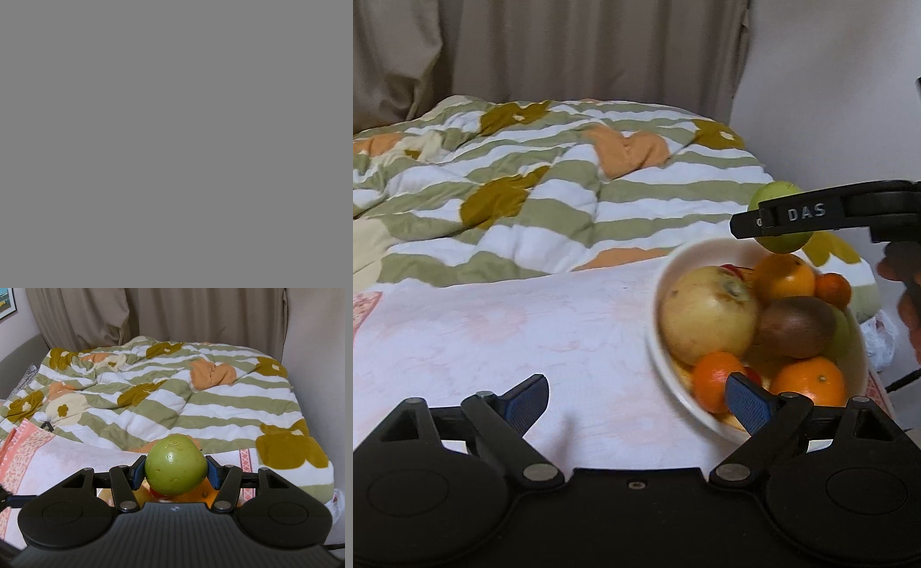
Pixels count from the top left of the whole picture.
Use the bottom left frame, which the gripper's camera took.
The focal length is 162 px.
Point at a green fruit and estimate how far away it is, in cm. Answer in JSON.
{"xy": [176, 465], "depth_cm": 10.9}
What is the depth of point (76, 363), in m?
0.838
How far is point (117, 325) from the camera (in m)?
0.964
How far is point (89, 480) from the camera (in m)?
0.075
